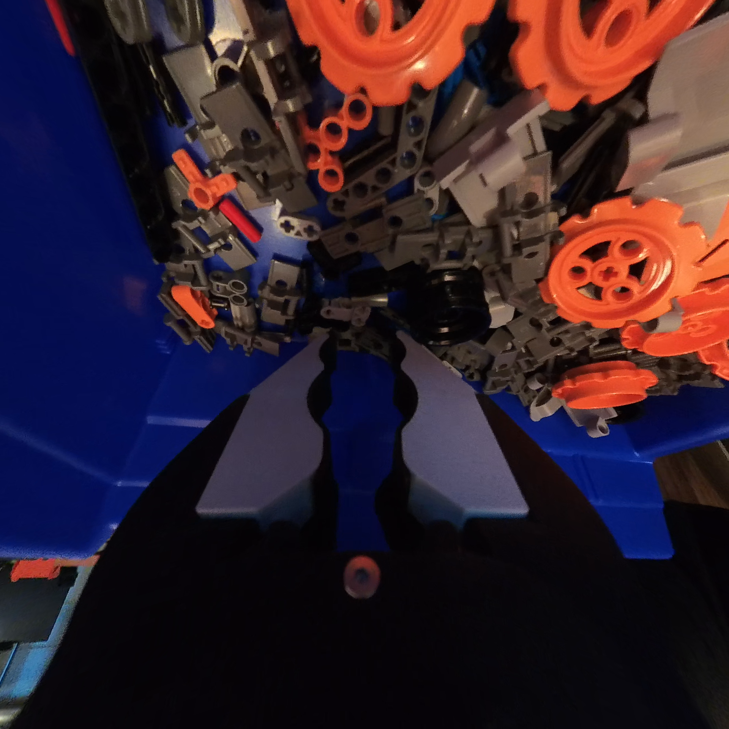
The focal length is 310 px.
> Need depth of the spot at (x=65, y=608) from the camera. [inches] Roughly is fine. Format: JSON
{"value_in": 168}
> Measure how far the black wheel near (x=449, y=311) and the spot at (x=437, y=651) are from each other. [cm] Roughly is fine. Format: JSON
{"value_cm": 10}
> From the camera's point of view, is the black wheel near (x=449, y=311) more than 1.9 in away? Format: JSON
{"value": true}
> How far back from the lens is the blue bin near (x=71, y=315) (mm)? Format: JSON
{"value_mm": 83}
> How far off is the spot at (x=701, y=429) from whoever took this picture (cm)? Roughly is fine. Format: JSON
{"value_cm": 16}
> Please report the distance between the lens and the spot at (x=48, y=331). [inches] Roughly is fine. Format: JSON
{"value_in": 3}
